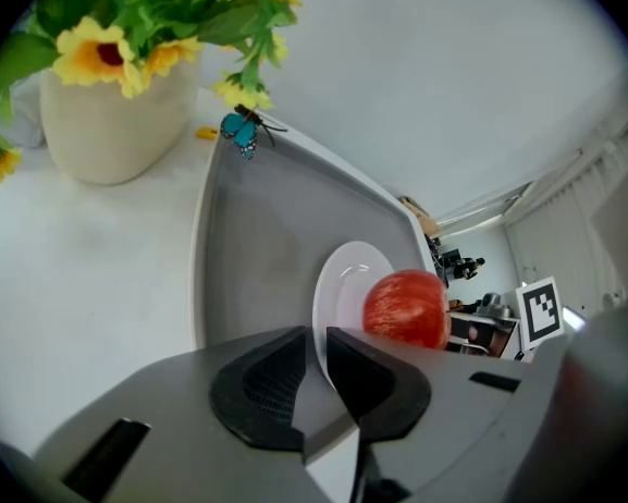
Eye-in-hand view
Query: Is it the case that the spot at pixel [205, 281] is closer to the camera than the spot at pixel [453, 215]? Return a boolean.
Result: true
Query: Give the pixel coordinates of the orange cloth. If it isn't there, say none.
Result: none
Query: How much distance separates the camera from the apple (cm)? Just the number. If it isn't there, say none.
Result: 11.0
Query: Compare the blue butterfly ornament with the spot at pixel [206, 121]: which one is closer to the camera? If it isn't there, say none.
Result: blue butterfly ornament
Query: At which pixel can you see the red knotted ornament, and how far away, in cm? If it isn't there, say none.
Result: none
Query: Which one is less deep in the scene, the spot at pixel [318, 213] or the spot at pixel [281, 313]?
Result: spot at pixel [281, 313]
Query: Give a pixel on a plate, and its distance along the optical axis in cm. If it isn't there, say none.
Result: [343, 282], 14.0 cm
